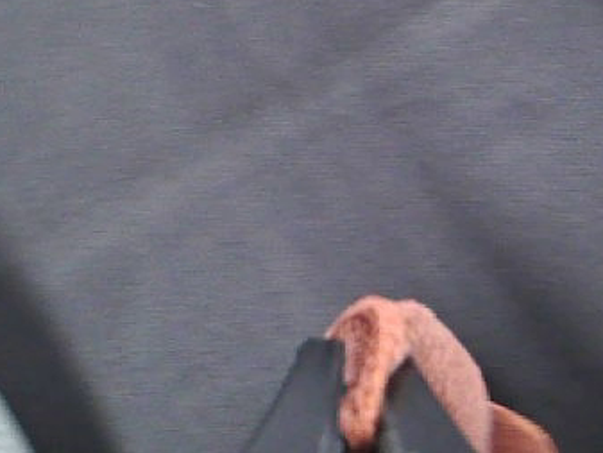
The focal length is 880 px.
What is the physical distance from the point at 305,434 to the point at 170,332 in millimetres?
444

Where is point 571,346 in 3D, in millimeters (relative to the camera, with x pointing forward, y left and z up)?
(478, -146, -65)

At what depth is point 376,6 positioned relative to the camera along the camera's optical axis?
0.577 meters

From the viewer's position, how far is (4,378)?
1.761ft

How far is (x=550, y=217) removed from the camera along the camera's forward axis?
1.661 ft

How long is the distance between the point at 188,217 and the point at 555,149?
0.227m

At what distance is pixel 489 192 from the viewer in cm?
51.8

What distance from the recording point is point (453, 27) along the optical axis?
1.839ft

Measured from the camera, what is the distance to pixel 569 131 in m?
0.521

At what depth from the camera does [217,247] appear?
0.540m

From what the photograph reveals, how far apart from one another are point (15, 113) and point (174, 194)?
0.438ft

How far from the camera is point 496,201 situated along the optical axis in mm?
515

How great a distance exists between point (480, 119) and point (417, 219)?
0.075 m

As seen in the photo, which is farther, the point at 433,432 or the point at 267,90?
the point at 267,90

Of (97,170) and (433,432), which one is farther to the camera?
(97,170)

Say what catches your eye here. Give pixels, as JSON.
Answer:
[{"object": "towel", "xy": [408, 346]}]

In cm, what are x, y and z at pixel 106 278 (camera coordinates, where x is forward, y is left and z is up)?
(54.8, 11.8, -3.1)
